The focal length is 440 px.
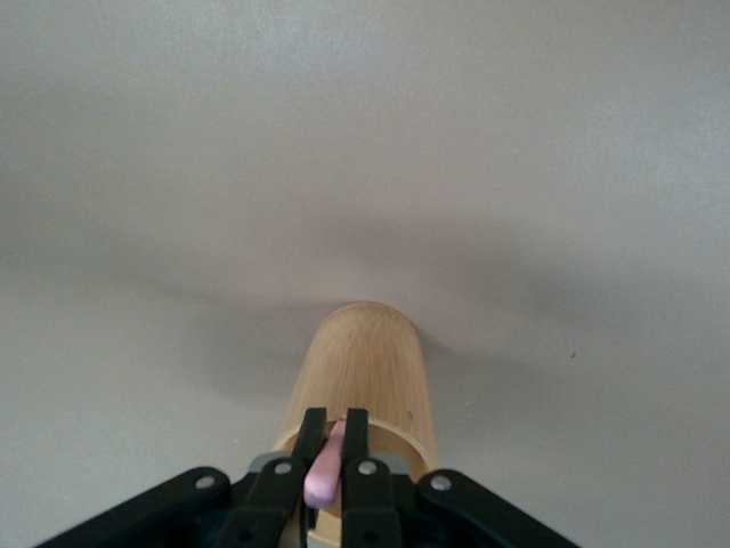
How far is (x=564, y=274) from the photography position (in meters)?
0.298

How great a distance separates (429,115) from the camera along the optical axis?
0.879 ft

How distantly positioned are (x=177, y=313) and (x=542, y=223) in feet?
0.861

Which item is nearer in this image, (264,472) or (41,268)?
(264,472)

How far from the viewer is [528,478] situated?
358 millimetres

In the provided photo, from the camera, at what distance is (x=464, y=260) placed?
29.8 cm

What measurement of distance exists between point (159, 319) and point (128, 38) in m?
0.185

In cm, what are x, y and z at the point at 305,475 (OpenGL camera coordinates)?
(-1.7, -5.3, -11.6)

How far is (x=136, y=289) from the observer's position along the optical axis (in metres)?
0.316

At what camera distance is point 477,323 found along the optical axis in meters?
0.313

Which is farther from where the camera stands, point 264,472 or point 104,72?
point 104,72

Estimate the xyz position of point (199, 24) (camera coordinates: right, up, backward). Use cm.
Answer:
(-9.9, 14.7, -25.6)

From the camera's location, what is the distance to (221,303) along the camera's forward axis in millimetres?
317

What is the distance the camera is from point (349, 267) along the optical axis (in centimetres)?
30.3

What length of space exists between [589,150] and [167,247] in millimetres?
283

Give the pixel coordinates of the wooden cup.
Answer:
[363,371]

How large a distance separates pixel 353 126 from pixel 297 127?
1.37 inches

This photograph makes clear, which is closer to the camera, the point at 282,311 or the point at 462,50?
the point at 462,50
